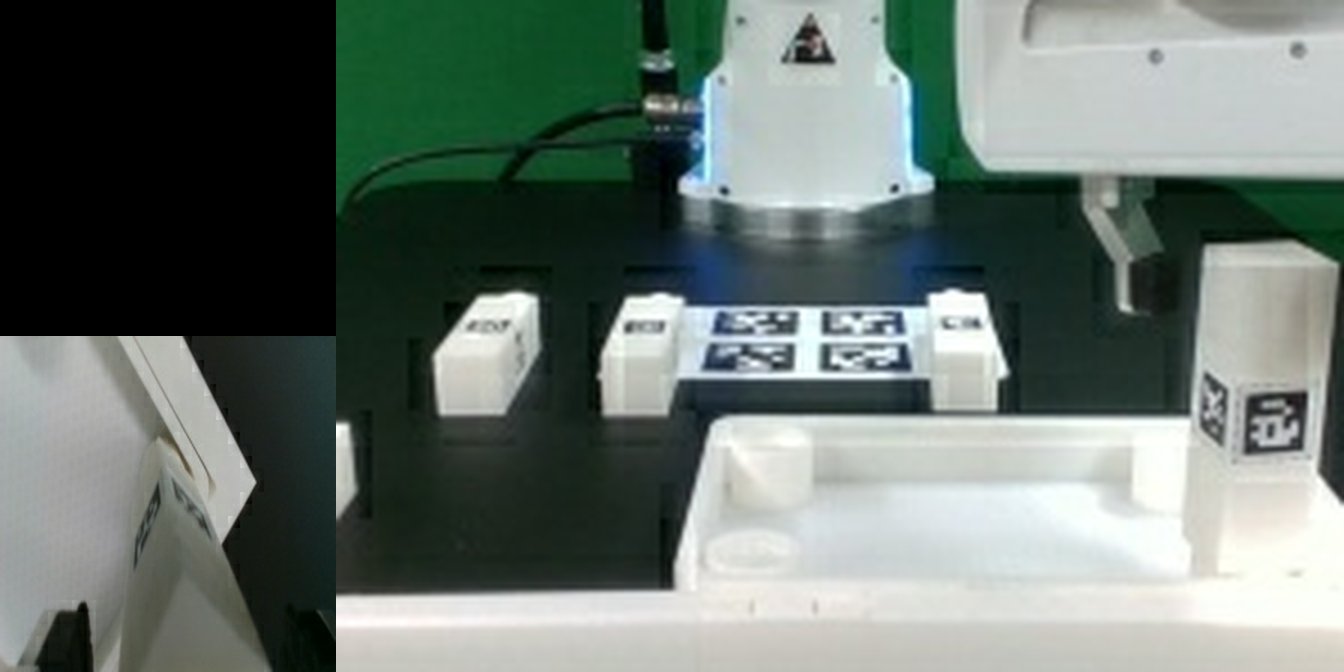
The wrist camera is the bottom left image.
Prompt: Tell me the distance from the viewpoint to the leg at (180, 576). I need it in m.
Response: 0.055 m

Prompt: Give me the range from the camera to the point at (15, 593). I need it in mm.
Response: 188 mm

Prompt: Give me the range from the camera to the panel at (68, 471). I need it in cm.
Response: 17.6 cm

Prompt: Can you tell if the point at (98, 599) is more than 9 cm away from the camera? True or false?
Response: true

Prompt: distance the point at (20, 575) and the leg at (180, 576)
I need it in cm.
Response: 17.8 cm

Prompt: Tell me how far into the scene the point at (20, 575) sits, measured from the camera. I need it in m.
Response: 0.185 m

